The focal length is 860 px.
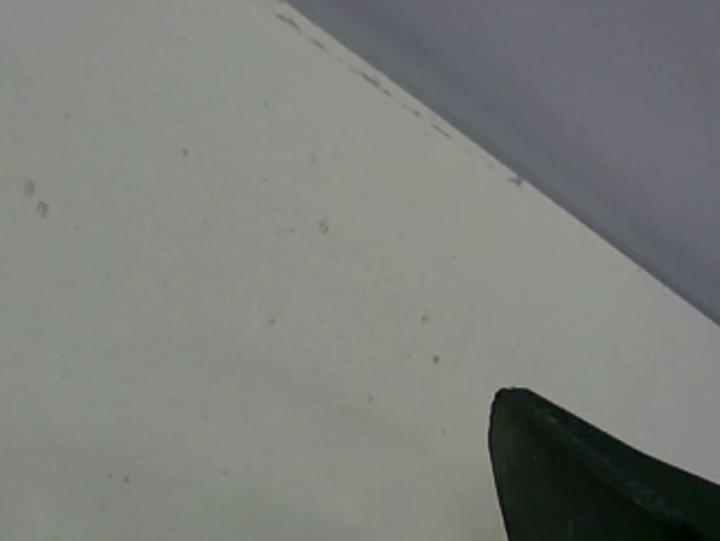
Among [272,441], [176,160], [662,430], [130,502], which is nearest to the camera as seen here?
[130,502]

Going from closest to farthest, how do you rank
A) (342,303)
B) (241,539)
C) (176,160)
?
(241,539)
(176,160)
(342,303)

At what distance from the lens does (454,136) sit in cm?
65.3

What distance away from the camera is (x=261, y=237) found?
0.466 m

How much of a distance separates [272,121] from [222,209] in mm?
84

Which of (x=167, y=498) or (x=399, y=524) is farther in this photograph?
(x=399, y=524)

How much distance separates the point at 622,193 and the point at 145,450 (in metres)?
0.530

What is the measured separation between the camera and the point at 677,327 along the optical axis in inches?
31.27

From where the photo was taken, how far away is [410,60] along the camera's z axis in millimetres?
646

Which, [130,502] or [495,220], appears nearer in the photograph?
[130,502]

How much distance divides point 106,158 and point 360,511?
0.723 feet

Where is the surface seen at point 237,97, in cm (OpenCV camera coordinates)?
(-7.2, -10.1, 49.9)

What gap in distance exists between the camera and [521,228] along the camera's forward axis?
0.669 metres

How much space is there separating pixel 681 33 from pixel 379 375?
34.3cm

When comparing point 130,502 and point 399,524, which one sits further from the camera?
point 399,524

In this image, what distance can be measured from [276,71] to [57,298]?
0.234m

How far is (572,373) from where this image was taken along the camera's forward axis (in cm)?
63.5

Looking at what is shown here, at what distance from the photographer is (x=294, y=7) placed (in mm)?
605

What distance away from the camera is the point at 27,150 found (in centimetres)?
38.2

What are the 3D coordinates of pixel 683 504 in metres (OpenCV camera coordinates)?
(0.034, 0.025, 0.093)

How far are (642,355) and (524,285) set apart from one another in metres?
0.154

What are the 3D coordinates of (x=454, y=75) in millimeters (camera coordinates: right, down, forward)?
(69, -146, 660)

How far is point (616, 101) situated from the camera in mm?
682
